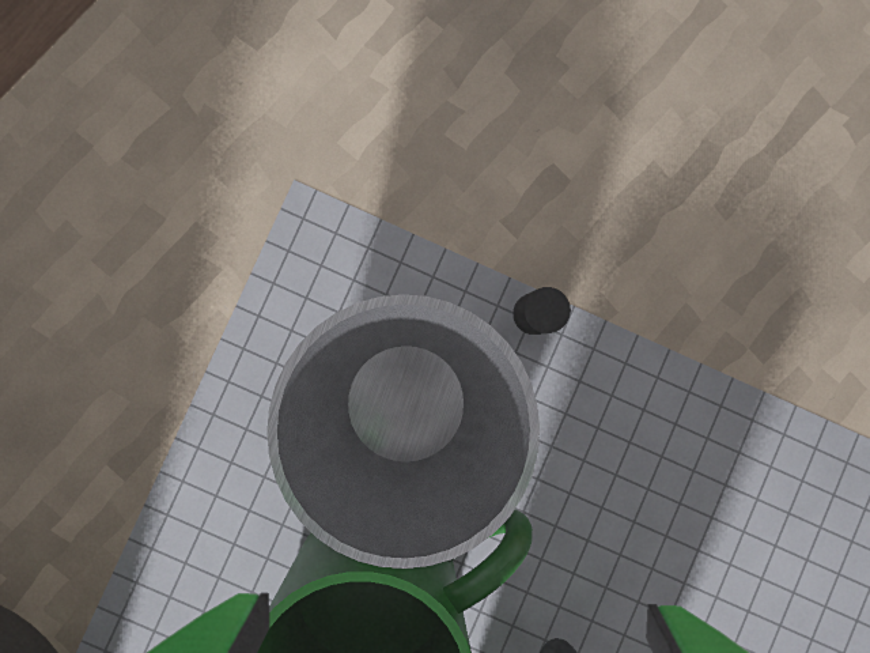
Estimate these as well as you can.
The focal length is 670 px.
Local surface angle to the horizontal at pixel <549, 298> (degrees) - 0°
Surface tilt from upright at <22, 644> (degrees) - 14°
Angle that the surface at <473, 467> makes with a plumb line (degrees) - 7°
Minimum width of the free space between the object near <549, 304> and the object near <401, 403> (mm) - 29 mm
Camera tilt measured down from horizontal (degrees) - 87°
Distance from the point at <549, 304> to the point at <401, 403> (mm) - 80 mm
